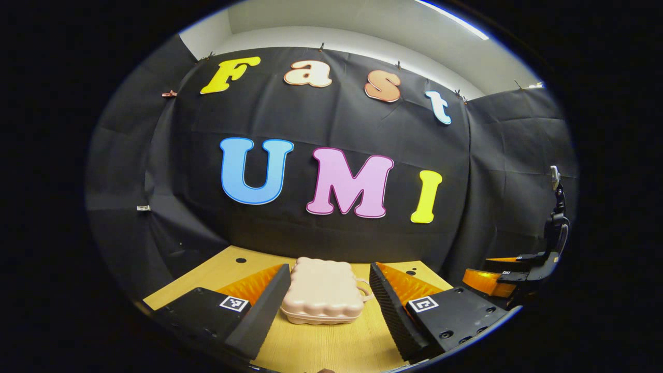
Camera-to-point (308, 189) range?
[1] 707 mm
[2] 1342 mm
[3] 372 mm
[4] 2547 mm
[1]
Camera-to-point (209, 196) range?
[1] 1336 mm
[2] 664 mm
[2]
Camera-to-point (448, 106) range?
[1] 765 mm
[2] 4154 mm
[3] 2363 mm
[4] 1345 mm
[1]
